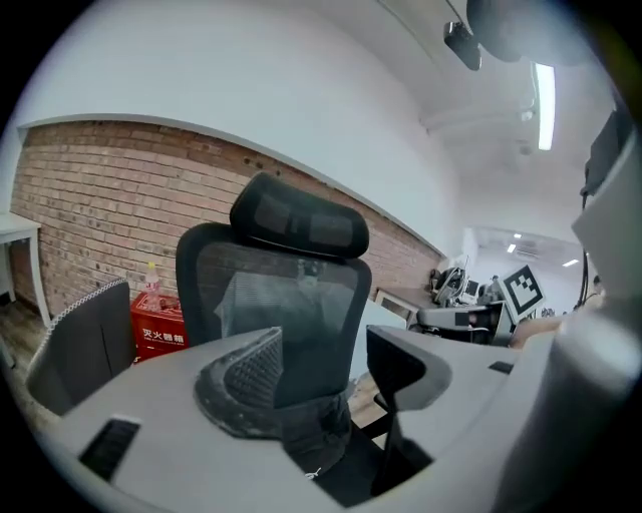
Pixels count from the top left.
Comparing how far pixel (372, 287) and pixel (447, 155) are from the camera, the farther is pixel (447, 155).
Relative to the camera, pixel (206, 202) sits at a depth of 0.64 m.
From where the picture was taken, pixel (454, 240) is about 2.35 m away.
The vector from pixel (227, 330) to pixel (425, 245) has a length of 2.38 m.
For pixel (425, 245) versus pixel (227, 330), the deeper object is pixel (425, 245).
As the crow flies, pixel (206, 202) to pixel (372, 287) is 1.47 m.
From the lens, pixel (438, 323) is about 0.17 m away.
